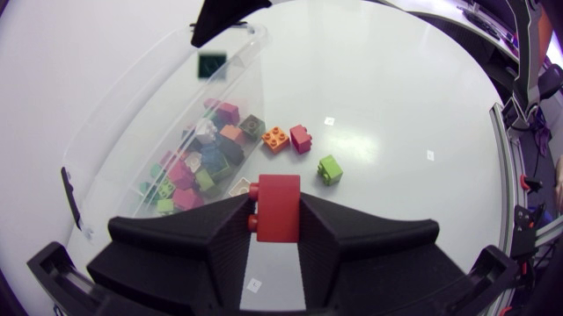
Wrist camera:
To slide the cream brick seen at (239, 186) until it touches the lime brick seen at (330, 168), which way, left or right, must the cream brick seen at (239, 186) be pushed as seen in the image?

right

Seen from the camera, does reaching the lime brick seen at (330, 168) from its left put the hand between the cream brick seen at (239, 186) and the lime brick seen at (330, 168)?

yes

